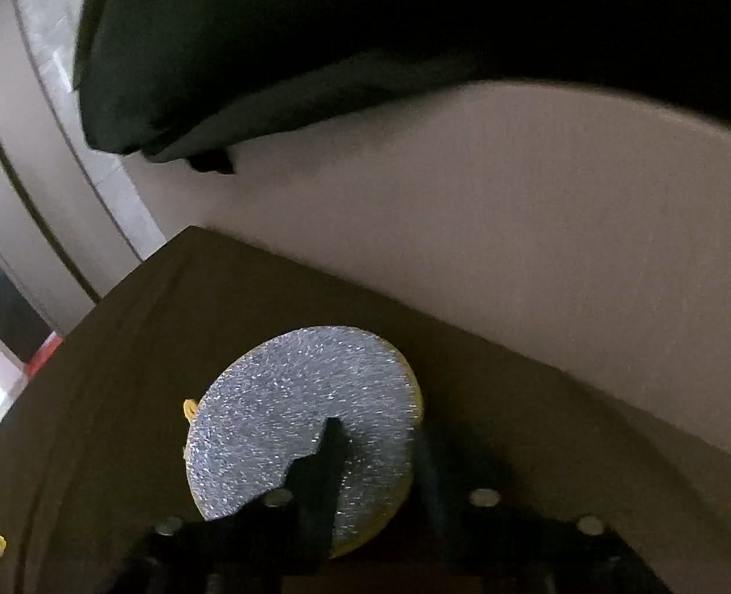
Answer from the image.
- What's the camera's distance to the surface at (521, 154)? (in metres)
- It's roughly 0.098 metres from the lens.
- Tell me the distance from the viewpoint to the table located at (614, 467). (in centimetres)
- 9.6 centimetres or so.
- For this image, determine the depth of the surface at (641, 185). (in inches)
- The depth is 2.9 inches.
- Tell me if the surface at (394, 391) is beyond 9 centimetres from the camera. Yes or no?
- Yes
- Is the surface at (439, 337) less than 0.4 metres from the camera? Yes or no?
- Yes
